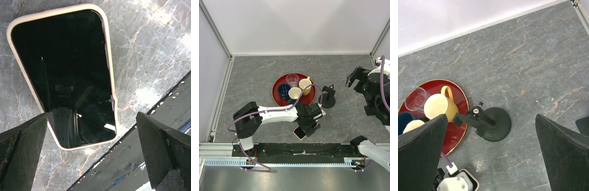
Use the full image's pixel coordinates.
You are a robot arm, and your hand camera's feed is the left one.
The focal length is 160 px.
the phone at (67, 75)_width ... 0.076 m
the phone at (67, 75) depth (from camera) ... 0.136 m
